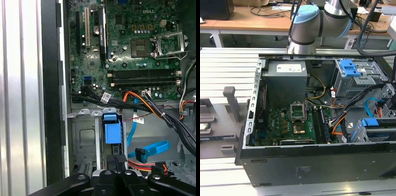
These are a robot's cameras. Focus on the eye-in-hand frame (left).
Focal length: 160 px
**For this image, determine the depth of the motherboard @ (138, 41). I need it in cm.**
~35.8 cm

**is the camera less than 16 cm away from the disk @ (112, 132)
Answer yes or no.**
No

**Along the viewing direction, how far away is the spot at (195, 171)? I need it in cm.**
~31.1 cm

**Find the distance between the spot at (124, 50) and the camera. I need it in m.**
~0.358 m

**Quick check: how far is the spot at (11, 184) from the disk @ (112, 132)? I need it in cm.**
~31.0 cm

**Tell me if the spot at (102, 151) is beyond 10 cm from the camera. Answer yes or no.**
Yes

